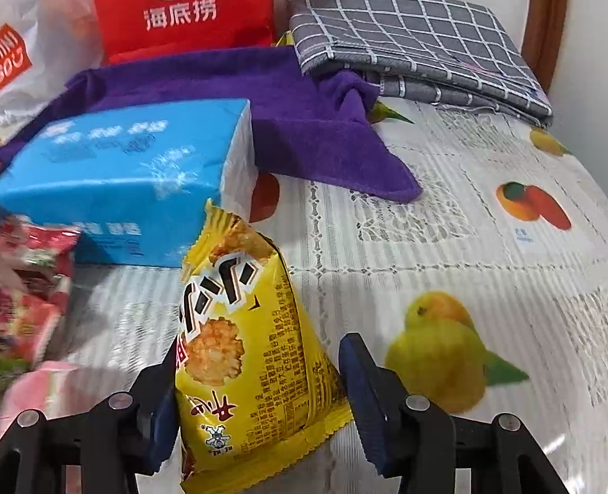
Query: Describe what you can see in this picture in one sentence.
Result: A black gripper is around a yellow snack bag on a fruit-print tablecloth, with a blue pack, folded cloths and other bags nearby.
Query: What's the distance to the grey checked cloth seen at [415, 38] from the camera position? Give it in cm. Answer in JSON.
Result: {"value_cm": 33.8}
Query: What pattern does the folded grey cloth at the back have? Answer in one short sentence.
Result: It has a checked pattern of white lines.
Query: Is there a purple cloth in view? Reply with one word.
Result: Yes
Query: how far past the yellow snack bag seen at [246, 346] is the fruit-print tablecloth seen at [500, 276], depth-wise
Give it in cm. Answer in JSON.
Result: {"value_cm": 8.7}
